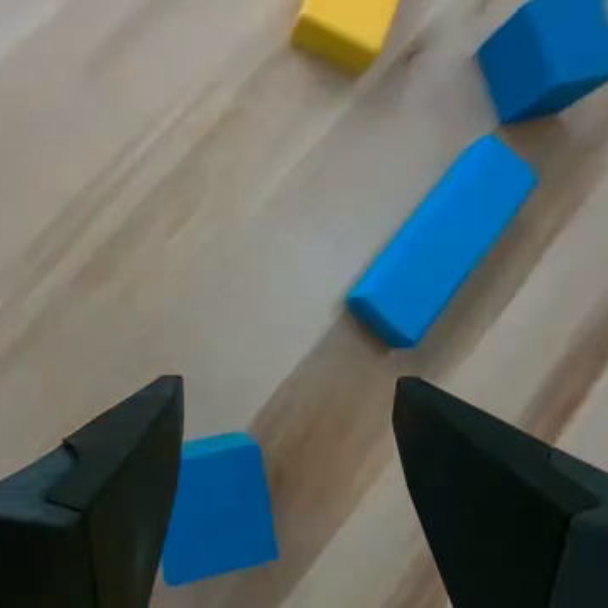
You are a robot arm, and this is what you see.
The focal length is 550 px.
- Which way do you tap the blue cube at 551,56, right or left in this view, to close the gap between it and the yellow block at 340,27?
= left
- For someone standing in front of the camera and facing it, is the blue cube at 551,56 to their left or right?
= left
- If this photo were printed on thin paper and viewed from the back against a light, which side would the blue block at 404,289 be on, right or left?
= left
